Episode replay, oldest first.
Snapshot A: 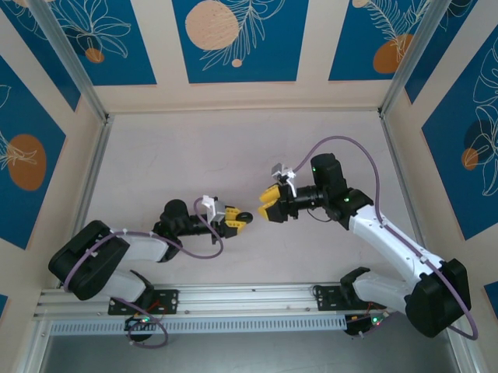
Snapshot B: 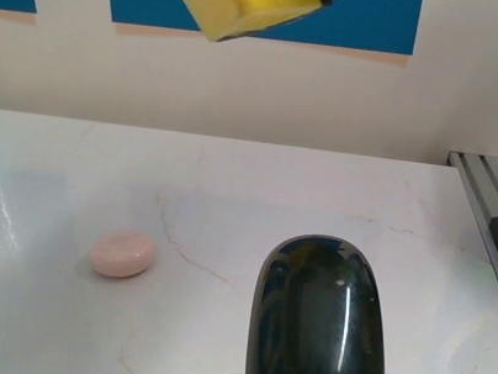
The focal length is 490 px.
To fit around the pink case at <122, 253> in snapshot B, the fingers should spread 4.9 centimeters.
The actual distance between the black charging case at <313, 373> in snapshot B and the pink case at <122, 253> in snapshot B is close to 34.3 centimeters.
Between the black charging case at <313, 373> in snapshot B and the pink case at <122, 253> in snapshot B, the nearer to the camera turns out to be the black charging case.
